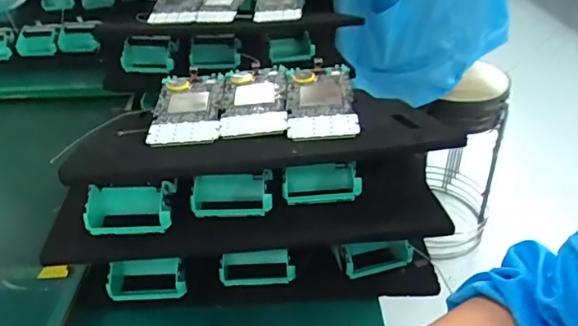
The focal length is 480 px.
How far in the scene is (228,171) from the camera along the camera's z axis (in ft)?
1.29

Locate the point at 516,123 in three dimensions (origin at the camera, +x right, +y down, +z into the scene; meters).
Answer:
(0.709, -0.124, 1.485)

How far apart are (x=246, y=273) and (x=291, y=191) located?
0.09m

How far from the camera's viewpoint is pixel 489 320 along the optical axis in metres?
0.36

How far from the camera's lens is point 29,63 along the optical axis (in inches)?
35.36

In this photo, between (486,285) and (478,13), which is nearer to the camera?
(486,285)

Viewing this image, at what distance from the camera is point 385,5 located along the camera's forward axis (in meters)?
0.94

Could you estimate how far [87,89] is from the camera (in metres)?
0.82

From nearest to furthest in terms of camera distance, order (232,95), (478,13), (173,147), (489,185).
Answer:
(173,147) < (232,95) < (478,13) < (489,185)

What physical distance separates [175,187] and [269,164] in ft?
0.30

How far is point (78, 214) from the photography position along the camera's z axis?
392mm

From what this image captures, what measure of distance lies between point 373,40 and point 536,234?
3.463 feet

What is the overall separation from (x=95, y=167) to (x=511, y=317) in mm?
348

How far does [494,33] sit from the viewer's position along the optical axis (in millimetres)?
1205

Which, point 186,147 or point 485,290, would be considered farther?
point 186,147

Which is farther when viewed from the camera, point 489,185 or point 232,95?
point 489,185

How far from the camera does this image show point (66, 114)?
837 mm

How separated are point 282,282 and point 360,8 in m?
0.68

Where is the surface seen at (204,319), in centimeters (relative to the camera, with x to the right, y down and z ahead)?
(-8.1, 14.9, 45.3)

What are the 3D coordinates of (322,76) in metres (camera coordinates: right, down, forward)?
(0.037, -0.094, 0.519)

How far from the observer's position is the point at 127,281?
1.518 ft

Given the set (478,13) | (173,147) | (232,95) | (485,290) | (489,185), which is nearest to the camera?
(485,290)

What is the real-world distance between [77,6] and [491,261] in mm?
1429
